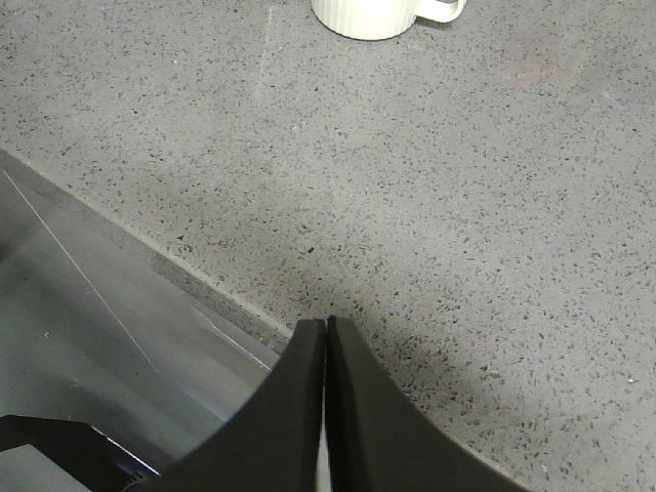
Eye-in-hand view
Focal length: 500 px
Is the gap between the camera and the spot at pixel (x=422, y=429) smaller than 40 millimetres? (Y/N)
N
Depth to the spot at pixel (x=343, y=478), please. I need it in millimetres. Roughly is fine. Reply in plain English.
About 73 millimetres from the camera.
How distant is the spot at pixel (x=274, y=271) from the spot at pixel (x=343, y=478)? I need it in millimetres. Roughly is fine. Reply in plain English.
They're about 177 millimetres apart.
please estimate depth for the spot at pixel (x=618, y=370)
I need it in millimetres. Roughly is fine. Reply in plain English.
It's 233 millimetres away.
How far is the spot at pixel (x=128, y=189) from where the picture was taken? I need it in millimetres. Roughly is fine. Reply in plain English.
Estimated at 268 millimetres.
